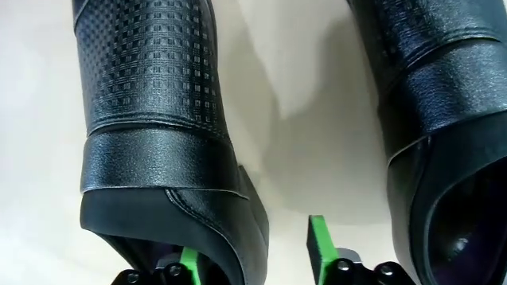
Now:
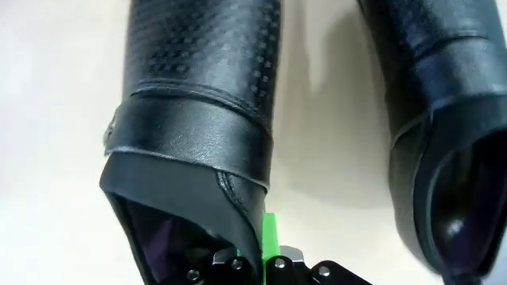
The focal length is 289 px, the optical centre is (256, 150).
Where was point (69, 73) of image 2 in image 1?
[51, 93]
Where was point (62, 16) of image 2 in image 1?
[40, 35]
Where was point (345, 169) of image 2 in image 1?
[340, 185]
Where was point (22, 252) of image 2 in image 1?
[25, 266]
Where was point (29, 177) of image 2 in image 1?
[24, 195]
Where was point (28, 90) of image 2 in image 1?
[15, 110]
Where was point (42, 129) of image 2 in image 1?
[31, 148]
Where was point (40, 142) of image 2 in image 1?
[31, 162]
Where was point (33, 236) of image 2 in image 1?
[34, 251]
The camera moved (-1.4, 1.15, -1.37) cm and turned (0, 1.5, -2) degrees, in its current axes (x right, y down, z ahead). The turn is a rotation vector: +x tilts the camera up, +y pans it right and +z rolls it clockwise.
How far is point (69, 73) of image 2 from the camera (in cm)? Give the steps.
Match in image 1: (51, 93)
Lens distortion: too large to triangulate
Depth ≈ 19.7 cm
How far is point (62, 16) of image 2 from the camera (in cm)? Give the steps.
Match in image 1: (40, 35)
Lens distortion: too large to triangulate
Depth ≈ 17.3 cm
